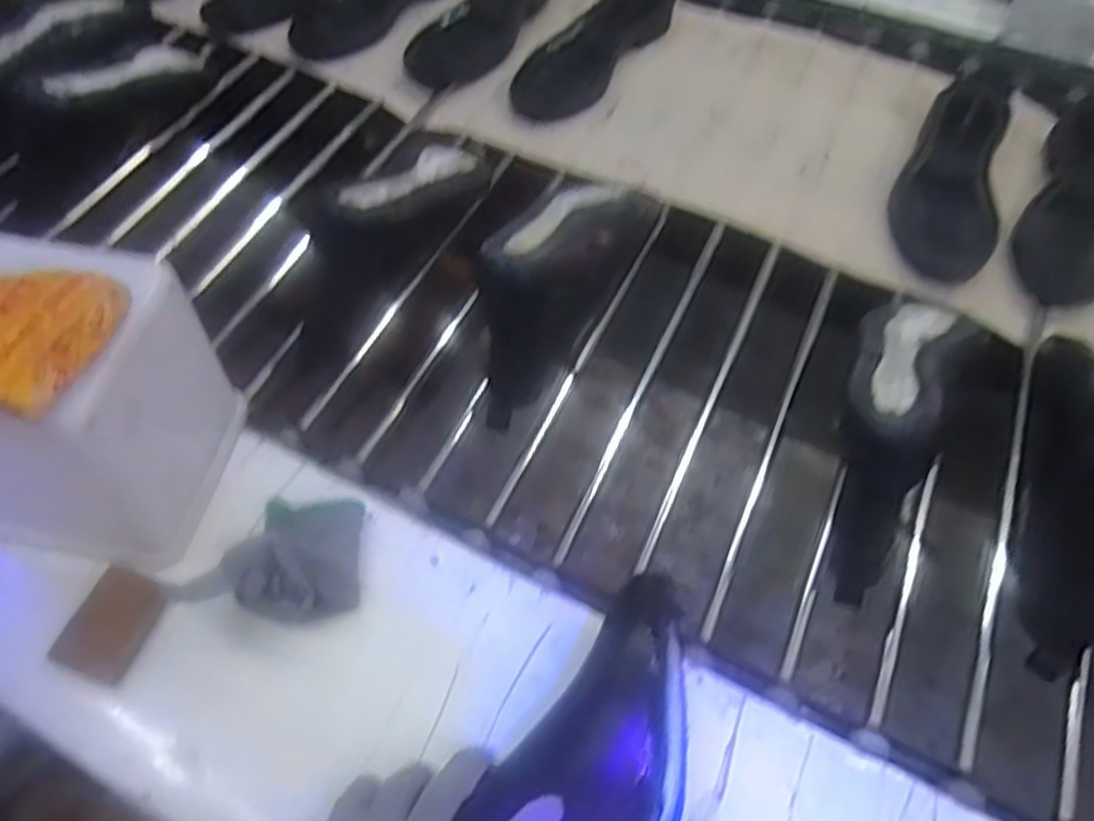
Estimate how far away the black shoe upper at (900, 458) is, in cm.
59.6
